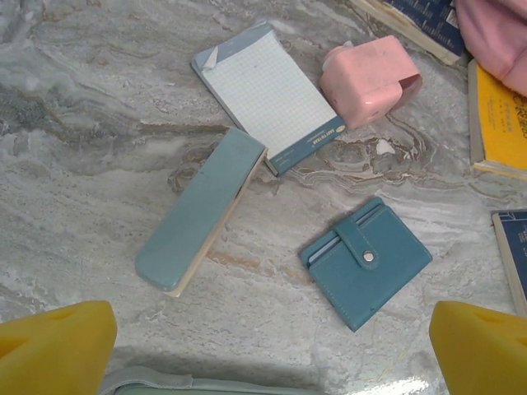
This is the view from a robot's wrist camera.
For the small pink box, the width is 9 cm.
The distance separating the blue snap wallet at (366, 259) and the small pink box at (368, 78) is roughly 17 cm.
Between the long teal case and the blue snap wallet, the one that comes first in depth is the long teal case.
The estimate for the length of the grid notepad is 15 cm.
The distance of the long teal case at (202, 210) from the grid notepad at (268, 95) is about 15 cm.
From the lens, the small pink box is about 30 cm away.
